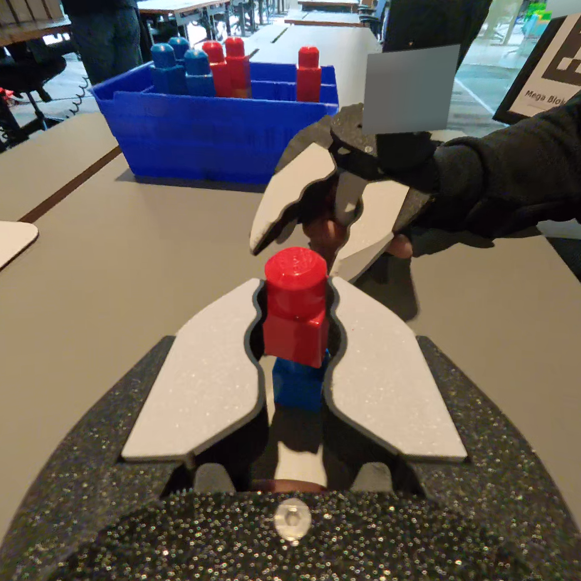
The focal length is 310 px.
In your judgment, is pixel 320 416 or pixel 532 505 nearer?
pixel 532 505

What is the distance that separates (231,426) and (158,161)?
0.452 meters

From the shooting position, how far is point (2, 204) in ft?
1.294

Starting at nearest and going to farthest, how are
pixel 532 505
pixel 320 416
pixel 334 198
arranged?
pixel 532 505 → pixel 320 416 → pixel 334 198

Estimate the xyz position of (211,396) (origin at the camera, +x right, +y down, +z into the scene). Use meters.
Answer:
(-0.019, 0.026, 0.074)

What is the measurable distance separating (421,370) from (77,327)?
269 mm

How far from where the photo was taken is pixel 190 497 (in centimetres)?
5.1

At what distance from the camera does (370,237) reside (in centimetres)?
18.6

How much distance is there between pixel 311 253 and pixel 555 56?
34.14 inches

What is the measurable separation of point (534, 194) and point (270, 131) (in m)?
0.299

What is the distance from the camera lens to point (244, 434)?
2.65 inches

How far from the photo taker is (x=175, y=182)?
0.444m

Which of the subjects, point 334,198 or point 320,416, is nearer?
point 320,416

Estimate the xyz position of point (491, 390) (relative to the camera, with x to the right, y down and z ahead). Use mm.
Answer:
(143, 72, 212)

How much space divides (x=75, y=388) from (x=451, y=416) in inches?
9.41

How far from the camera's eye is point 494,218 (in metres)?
0.337

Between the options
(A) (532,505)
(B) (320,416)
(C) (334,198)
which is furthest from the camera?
(C) (334,198)

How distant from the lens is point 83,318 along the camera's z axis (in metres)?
0.261

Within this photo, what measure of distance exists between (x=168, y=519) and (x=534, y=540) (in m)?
0.060

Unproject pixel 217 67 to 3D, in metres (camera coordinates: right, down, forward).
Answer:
(-0.093, -0.286, 0.425)

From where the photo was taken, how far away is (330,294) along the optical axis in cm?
11.8

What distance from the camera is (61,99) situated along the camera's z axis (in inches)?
125.67
